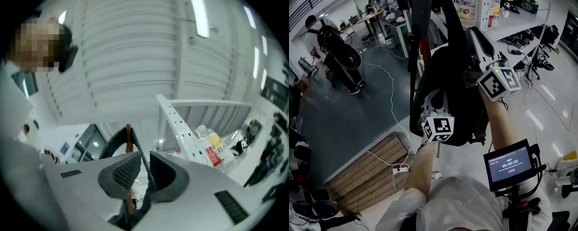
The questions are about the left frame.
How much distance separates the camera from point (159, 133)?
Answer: About 60 cm.
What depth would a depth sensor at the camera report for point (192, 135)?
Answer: About 17 cm.
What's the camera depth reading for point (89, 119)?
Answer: About 140 cm.
